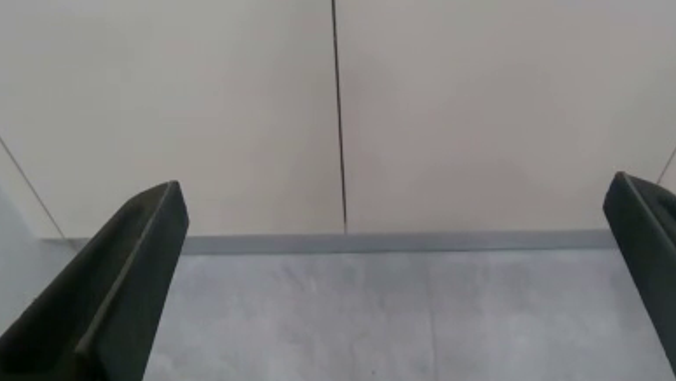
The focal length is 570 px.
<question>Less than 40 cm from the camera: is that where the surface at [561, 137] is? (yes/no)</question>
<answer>No</answer>
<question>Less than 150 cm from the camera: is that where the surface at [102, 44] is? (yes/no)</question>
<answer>Yes</answer>
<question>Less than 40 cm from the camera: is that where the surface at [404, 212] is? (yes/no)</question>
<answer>No</answer>
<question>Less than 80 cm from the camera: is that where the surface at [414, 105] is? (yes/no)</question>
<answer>Yes</answer>
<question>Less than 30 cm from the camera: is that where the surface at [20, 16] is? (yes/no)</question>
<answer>No</answer>
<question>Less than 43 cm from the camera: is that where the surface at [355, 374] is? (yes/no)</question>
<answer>No</answer>
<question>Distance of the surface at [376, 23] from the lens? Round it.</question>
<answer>The surface at [376, 23] sits about 59 cm away.</answer>
